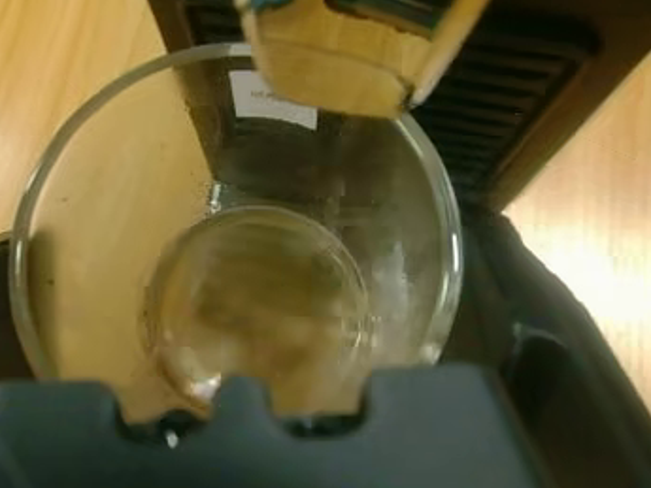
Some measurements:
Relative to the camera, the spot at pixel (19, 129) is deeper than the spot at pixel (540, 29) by 11.9 cm.
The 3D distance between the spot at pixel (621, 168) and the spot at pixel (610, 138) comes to 1.2 cm.
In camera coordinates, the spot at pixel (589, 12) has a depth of 9.0 cm.
